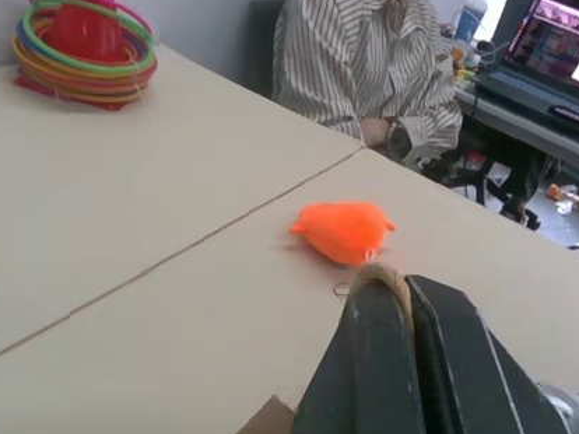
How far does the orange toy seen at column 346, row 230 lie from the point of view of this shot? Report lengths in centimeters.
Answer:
50.4 cm
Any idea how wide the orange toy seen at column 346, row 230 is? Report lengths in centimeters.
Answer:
7.8 cm
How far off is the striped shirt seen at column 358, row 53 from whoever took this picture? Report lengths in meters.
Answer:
1.043 m
